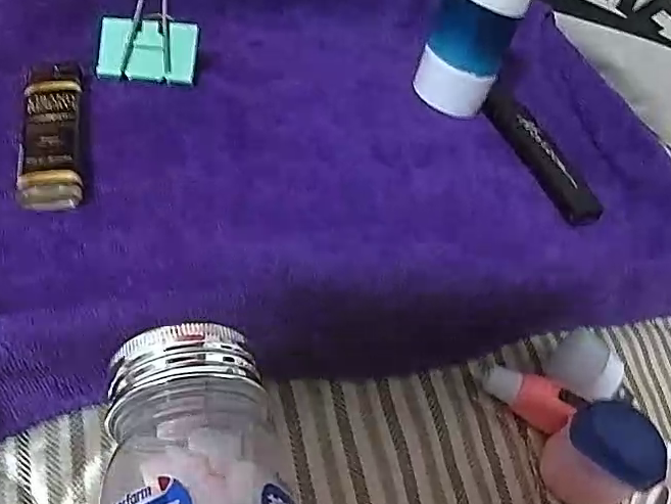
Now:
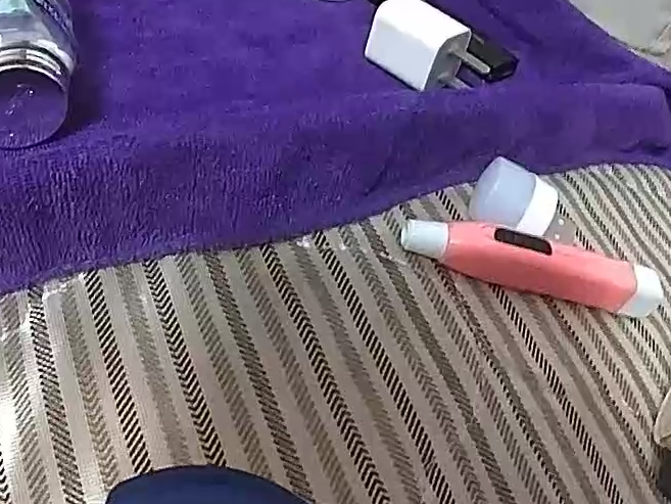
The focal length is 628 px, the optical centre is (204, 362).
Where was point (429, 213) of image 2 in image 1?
[515, 359]
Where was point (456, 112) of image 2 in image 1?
[557, 286]
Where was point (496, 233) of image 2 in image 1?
[562, 393]
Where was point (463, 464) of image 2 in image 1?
out of view
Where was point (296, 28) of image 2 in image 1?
[423, 147]
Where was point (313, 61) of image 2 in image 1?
[436, 187]
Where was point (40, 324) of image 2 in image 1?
hidden
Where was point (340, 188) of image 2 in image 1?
[450, 339]
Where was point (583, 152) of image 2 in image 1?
[653, 309]
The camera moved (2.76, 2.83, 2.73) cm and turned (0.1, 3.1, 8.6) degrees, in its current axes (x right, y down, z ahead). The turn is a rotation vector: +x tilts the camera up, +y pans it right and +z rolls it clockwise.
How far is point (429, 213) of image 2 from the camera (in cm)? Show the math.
Match in image 1: (515, 359)
Lens distortion: too large to triangulate
Depth ≈ 17.5 cm
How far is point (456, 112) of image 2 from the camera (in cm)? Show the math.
Match in image 1: (557, 286)
Lens distortion: too large to triangulate
Depth ≈ 14.9 cm
